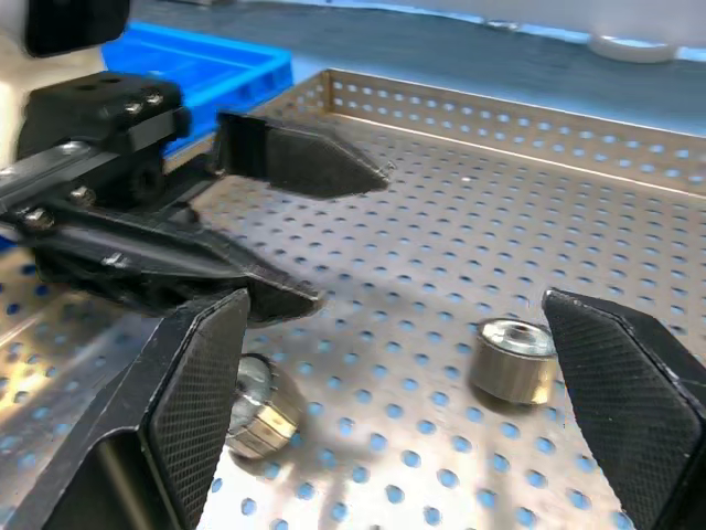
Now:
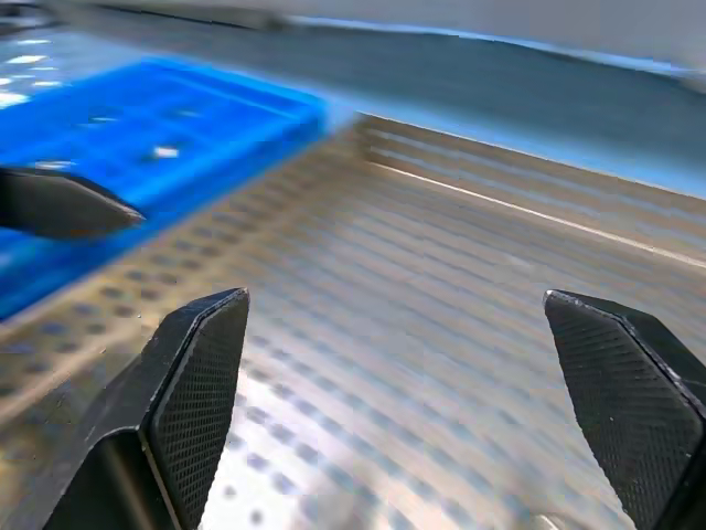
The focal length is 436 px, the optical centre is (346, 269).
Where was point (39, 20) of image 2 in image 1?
out of view
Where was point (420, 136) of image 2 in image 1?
[367, 88]
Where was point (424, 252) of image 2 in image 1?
hidden
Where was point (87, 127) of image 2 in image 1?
hidden
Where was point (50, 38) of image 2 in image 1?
out of view
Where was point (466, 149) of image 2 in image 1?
[406, 98]
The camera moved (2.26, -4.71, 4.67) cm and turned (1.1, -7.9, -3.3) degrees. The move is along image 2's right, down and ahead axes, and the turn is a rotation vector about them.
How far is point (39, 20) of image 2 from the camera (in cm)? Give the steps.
Same point in image 1: out of view, so can't triangulate
Depth ≈ 92.1 cm
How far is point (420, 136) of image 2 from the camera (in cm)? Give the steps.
Same point in image 1: (367, 88)
Lens distortion: small
With the camera's turn undone = (367, 88) rotated by (-1.1, 7.9, 3.3) degrees = (438, 98)
Shift in y = 98 − 136 = -38 px
Pixels from centre = 98 − 269 = -171 px
Depth = (focal length × move down − pixels from centre × move ahead) / shift = (436 × (-4.71) − (-171) × 4.67) / (-38) = (-2053.56 − (-798.57)) / (-38) = -1254.99 / (-38) = 33.0 cm
